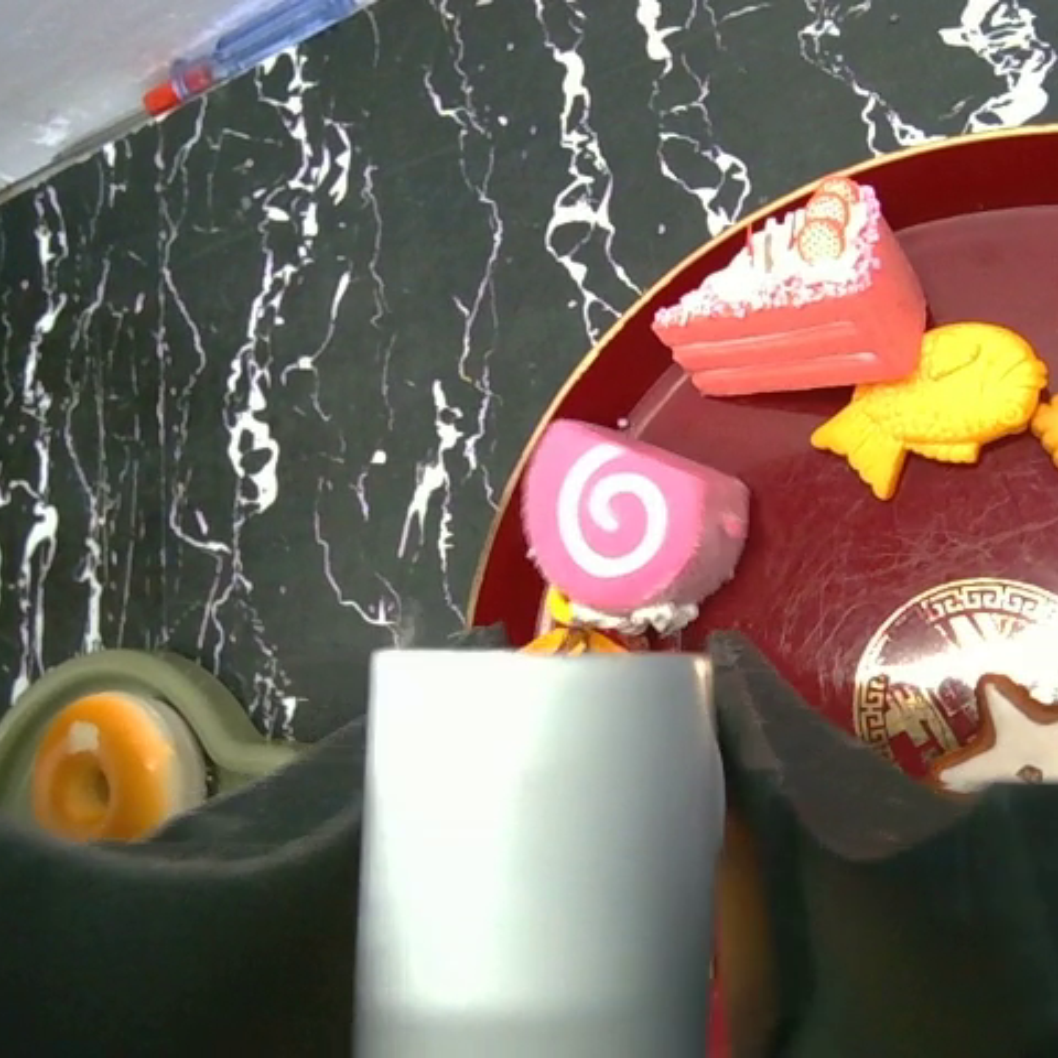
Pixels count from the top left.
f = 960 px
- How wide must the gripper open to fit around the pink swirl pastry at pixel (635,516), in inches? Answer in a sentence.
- I'd estimate 2.5 inches.
